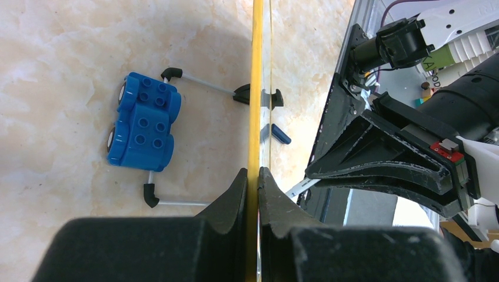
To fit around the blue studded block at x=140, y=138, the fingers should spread 5 cm.
